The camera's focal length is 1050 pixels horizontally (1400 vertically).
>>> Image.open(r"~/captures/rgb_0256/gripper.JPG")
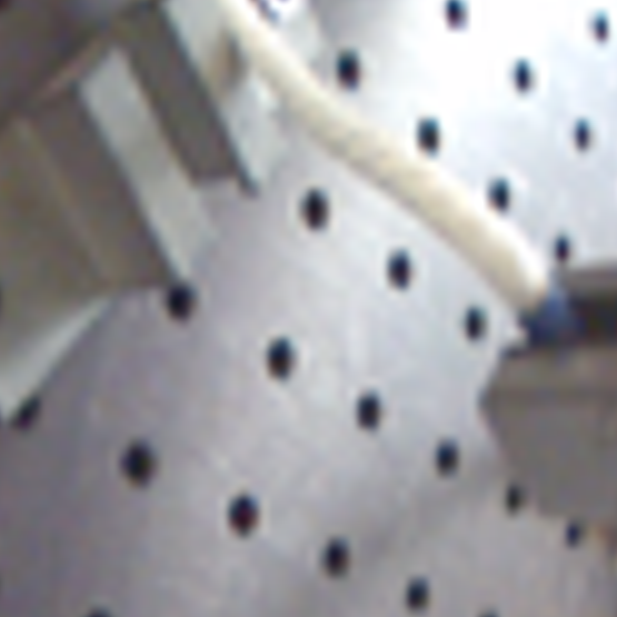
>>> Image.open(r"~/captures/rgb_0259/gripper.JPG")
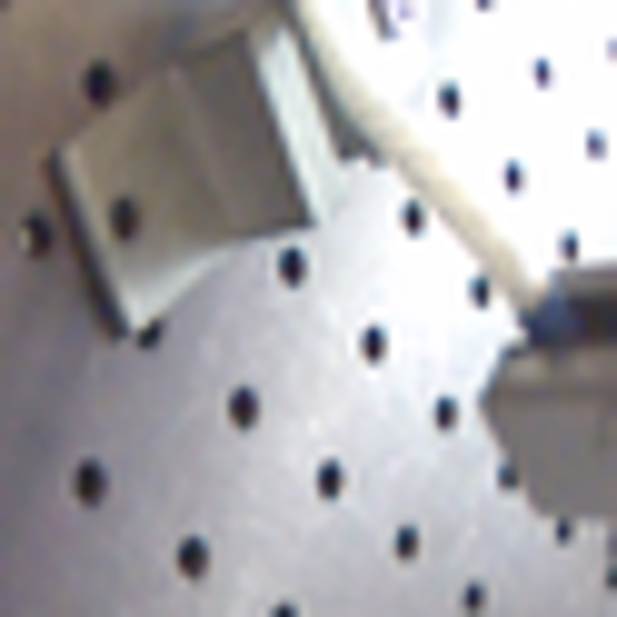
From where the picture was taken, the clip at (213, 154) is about 0.19 m away.
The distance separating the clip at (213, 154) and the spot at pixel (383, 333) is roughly 0.05 m.
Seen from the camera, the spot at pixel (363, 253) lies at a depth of 0.22 m.
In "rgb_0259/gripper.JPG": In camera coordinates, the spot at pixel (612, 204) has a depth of 0.27 m.
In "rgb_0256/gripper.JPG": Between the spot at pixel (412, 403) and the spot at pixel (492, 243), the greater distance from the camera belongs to the spot at pixel (412, 403).
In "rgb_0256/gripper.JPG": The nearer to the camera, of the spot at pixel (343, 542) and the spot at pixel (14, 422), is the spot at pixel (14, 422).
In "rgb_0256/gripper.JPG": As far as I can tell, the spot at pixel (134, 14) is 0.17 m from the camera.
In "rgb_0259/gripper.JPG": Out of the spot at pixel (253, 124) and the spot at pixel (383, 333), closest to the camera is the spot at pixel (253, 124).
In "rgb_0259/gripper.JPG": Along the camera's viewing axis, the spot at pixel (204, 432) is 0.19 m out.
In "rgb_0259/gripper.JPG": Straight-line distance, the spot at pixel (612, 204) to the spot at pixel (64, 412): 0.16 m.
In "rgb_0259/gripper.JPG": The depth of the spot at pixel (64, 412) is 0.18 m.
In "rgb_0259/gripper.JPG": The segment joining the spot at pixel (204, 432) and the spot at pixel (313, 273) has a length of 0.03 m.
